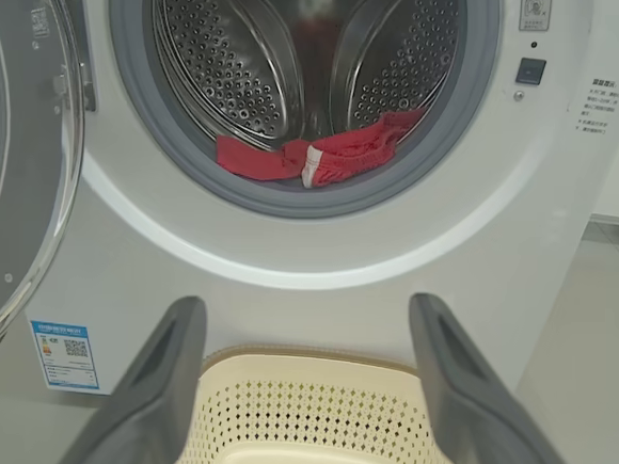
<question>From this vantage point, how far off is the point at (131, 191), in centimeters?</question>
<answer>51.3 centimeters</answer>
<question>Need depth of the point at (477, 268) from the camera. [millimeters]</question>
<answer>539 millimeters</answer>
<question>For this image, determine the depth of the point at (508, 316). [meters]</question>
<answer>0.566 meters</answer>
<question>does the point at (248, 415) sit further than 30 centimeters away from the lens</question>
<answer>yes</answer>
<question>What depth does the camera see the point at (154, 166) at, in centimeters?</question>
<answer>50.6 centimeters</answer>
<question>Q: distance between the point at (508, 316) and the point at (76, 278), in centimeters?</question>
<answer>46.9 centimeters</answer>
